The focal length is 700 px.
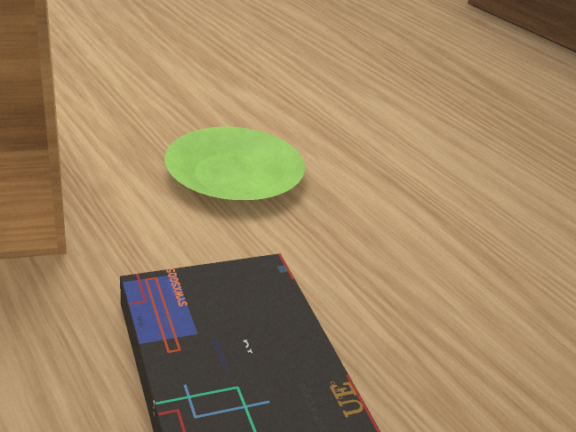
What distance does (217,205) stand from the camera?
69.8 cm

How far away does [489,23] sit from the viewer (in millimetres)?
1245

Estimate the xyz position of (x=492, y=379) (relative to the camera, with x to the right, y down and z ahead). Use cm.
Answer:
(15.7, 12.6, 55.2)

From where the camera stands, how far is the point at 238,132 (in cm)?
78.9

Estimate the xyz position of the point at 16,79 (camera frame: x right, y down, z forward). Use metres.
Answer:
(-0.269, -0.135, 0.678)

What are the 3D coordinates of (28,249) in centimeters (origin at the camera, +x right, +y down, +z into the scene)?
(-22.6, 2.9, 59.7)

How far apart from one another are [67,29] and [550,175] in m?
0.70

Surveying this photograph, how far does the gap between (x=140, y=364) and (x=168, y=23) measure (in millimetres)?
724

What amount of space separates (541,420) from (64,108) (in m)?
0.61

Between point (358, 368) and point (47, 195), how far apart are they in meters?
0.34

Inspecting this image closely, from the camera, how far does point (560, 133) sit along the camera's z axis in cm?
91.8

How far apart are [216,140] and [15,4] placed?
0.25 meters

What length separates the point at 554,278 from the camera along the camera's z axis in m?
0.67

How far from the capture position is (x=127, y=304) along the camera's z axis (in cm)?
52.4

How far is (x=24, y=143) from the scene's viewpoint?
720 millimetres

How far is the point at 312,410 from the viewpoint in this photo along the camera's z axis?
464 millimetres

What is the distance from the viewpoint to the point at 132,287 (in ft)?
1.77
